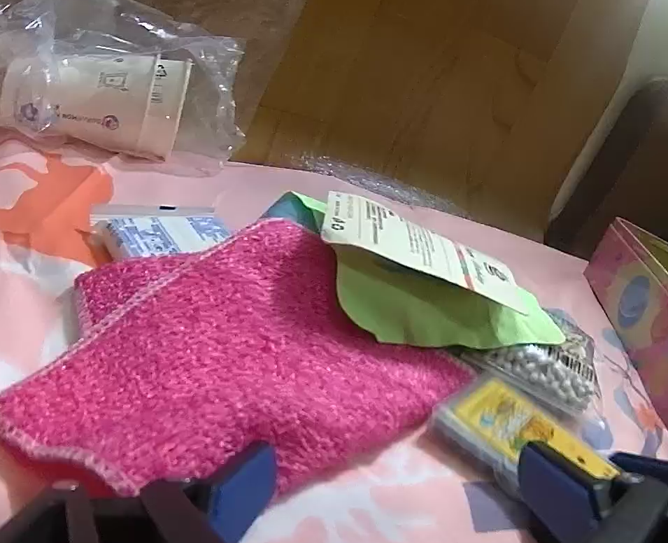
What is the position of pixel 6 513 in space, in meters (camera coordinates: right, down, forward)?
(-0.092, 0.061, 0.109)

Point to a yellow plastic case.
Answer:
(521, 428)

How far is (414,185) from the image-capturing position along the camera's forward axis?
1.756 ft

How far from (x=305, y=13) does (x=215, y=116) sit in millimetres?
133

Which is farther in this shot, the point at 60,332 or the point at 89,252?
the point at 89,252

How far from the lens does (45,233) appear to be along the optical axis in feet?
0.79

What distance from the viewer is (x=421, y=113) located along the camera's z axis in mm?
496

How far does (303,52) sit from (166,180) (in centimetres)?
18.4

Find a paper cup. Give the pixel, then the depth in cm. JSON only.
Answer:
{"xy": [113, 86], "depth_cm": 35.1}

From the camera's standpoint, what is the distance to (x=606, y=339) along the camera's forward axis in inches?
14.27

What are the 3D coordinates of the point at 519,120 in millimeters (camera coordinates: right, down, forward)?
(189, -163, 505)

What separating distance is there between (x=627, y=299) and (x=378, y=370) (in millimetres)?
291

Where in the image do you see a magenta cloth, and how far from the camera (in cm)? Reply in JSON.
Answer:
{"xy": [223, 360], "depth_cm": 18.1}

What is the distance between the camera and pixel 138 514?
0.281 ft

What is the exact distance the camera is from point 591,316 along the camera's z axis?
1.305 feet

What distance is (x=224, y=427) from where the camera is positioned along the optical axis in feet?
0.50

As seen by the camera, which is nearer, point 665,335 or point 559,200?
point 665,335

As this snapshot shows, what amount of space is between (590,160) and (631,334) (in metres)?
0.26

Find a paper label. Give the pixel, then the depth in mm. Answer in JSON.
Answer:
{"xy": [417, 248], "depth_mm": 245}

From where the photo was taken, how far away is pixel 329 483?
16.7 cm

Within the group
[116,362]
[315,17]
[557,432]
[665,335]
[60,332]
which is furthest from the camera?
[315,17]
